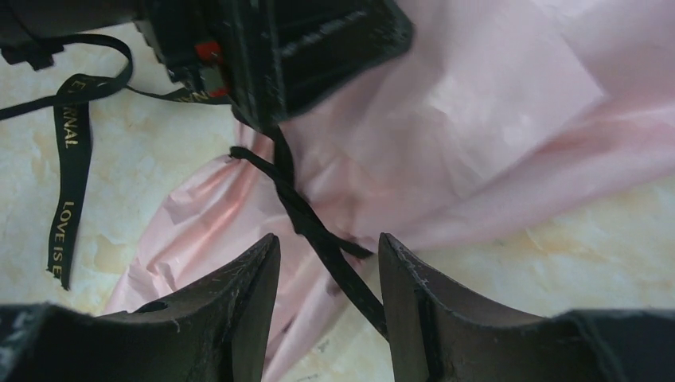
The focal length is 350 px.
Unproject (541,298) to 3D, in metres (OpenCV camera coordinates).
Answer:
(0.124, 0.064, 0.208)

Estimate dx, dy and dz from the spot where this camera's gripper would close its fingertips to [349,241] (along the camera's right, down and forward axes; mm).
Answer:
(10, 5, 36)

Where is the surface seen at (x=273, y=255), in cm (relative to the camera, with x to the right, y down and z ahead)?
(-2.5, 2.3, 13.1)

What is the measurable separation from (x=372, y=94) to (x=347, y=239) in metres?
0.08

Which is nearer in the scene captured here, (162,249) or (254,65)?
(254,65)

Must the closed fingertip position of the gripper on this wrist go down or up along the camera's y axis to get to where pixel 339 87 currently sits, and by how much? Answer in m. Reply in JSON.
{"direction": "up", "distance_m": 0.062}

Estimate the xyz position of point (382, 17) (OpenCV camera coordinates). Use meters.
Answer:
(0.017, -0.068, 0.132)

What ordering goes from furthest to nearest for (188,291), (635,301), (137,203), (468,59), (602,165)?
(137,203) > (635,301) > (602,165) > (468,59) > (188,291)

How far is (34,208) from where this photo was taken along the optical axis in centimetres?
29.8

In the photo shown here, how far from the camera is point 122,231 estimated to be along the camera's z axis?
27.7 cm

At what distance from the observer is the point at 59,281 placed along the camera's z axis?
28.3 cm

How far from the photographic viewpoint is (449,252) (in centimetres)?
22.2

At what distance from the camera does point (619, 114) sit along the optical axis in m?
0.16

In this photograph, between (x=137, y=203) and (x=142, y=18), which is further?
(x=137, y=203)

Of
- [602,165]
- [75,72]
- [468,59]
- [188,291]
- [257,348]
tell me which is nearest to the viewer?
[188,291]

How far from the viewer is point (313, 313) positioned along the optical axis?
181 millimetres

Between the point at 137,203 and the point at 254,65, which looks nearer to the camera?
the point at 254,65

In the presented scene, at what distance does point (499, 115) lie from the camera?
135mm

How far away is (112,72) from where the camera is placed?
0.987 ft

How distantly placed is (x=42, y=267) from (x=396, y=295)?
0.33 metres

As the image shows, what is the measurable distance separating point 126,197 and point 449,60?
0.27m

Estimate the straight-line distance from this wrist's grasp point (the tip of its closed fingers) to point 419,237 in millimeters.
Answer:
53

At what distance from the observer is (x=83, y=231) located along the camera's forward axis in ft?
0.93

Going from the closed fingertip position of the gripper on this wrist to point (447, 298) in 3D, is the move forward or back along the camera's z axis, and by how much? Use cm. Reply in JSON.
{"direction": "back", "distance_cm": 6.9}

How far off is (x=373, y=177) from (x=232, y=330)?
0.12 m

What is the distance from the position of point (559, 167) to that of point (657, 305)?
4.46 inches

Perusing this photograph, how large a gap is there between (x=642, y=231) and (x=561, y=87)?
0.14m
